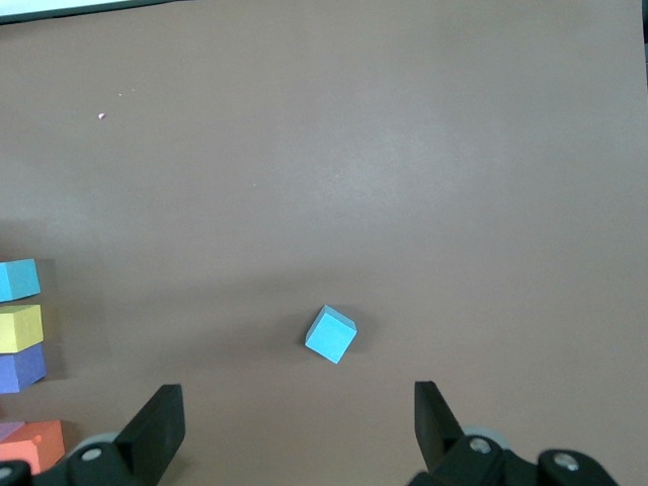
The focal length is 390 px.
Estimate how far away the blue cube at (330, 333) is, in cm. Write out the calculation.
True span ≈ 7.2 cm
Edges: (319, 353), (343, 314)
Span in the image = √((343 - 319)² + (353 - 314)²) = 46 px
Depth = focal length × true span / span in the image = 390 × 7.2 / 46 = 61.0 cm
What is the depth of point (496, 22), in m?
0.633
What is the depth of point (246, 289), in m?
0.657
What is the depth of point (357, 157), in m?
0.645
